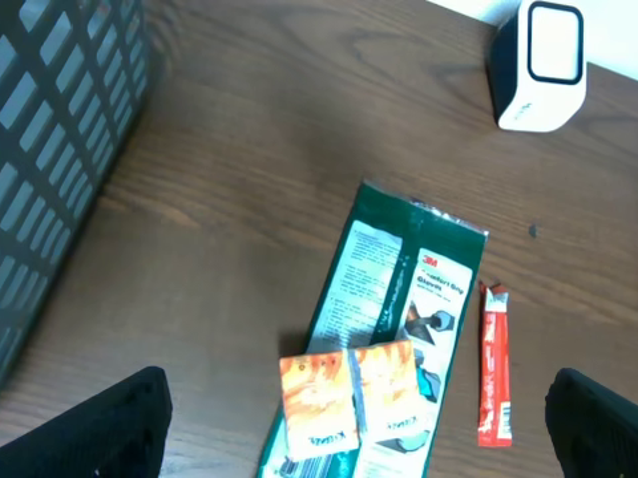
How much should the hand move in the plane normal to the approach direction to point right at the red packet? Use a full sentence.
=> Before approaching the red packet, the arm must first move 12.9cm right and 23.4cm down.
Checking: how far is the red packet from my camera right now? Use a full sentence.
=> The range from the camera to the red packet is 39.9cm.
